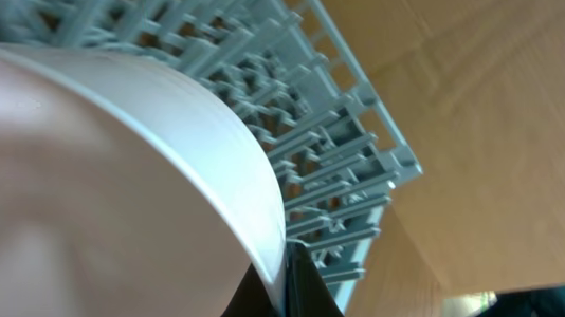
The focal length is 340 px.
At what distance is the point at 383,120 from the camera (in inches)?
17.21

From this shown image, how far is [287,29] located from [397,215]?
358 millimetres

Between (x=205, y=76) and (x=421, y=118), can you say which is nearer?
(x=205, y=76)

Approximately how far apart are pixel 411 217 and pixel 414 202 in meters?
0.030

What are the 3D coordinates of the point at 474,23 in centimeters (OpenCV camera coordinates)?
(23.6, -16.6, 42.1)

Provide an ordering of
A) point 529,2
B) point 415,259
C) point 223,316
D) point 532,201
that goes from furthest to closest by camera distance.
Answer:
1. point 415,259
2. point 532,201
3. point 529,2
4. point 223,316

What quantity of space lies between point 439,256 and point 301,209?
35.2 centimetres

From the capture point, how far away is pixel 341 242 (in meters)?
0.352

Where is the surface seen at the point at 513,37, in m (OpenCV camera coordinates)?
(0.276, -0.145, 0.409)

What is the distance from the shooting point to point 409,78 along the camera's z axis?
483 mm

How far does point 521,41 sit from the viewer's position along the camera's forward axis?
40.8cm

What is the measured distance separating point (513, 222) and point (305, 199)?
1.152 ft

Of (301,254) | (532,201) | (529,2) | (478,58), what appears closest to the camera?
(301,254)

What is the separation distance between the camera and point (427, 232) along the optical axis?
22.74 inches

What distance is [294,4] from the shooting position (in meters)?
0.421

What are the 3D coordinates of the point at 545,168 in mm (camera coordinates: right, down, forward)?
(346, 13, 457)

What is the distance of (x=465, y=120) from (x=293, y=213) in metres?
0.288

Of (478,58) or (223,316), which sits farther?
(478,58)

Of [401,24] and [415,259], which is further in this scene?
[415,259]

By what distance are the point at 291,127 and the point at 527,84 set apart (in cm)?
29.6

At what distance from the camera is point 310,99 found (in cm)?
45.8

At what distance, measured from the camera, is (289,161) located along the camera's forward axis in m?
0.384

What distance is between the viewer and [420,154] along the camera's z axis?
0.524 m
